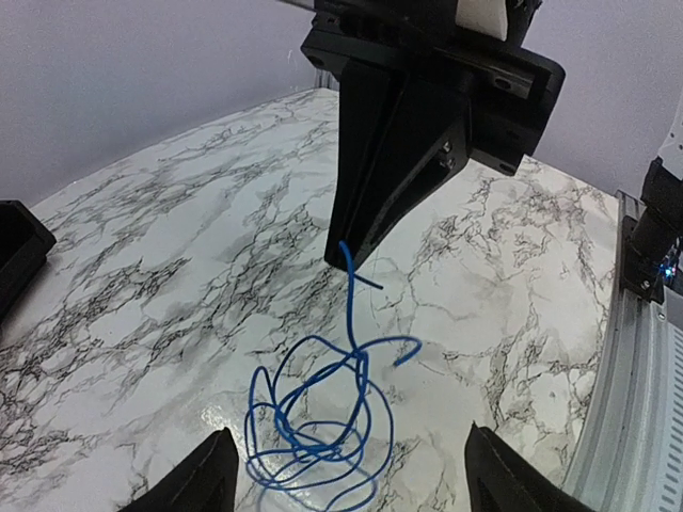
Operator: Can you tell me the distance from the gripper's fingers to the metal rail @ (630, 405)?
Robot: My estimate: 11.8 inches.
